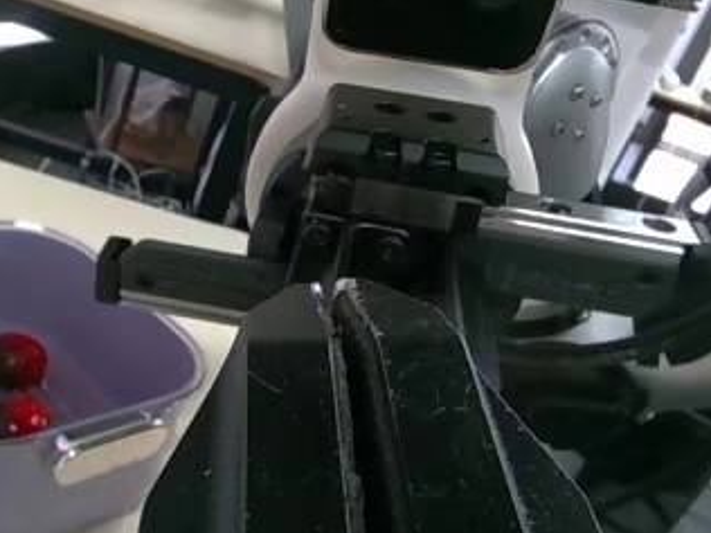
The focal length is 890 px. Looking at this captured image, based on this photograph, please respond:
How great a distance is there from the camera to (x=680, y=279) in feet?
0.556

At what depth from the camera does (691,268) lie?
170 mm

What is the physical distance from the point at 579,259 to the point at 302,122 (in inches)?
2.35

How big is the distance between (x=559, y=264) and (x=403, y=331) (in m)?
0.096

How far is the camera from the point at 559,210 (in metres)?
0.172

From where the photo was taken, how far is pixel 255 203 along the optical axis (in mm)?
191

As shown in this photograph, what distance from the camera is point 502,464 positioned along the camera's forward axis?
6.6cm

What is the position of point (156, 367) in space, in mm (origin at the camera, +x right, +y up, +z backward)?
(-92, -47, -402)

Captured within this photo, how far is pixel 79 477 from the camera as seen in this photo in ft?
1.047

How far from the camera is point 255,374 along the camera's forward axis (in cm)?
7.1

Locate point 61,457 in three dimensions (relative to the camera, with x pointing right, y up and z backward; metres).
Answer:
(-0.103, -0.067, -0.301)

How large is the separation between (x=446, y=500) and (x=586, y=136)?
22.3 cm

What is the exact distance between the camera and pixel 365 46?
0.542ft

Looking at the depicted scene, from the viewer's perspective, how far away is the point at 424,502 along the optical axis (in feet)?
0.203

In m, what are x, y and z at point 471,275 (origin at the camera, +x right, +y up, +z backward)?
(0.020, -0.002, -0.163)

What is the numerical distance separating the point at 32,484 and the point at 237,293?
0.186 metres
